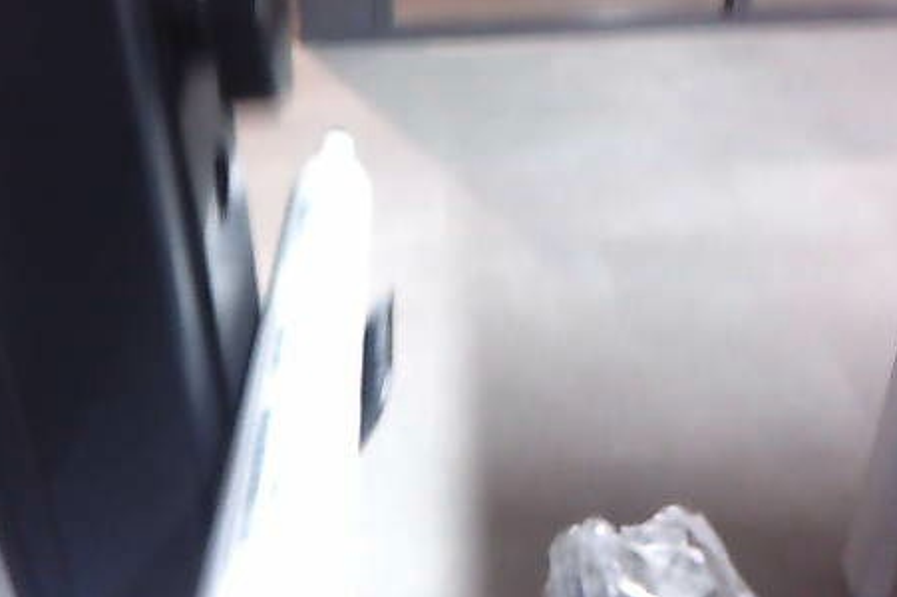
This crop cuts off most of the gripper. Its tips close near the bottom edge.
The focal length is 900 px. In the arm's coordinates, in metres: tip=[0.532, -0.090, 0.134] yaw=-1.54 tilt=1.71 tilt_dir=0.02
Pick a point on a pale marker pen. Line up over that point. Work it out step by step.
Pale marker pen: pixel (295, 381)
Going straight down, the gripper lands at: (270, 568)
Gap right in the image ~ 0.002 m
Gap up in the image ~ 0.020 m
Image right, in the arm's axes = (cos(yaw), sin(yaw)) = (cos(-1.54), sin(-1.54)) = (0.031, -1.000)
Image up, in the arm's axes = (-sin(yaw), cos(yaw)) = (1.000, 0.031)
Move = gap right * image right + gap up * image up = 0.002 * (0.031, -1.000) + 0.020 * (1.000, 0.031) = (0.020, -0.001) m
New position = tip + move = (0.532, -0.090) + (0.020, -0.001) = (0.552, -0.091) m
Length of the move = sqrt(0.020**2 + (-0.001)**2) = 0.02002 m
Lined up to begin with (within 0.02 m)? 0.02002 >= 0.02, so no
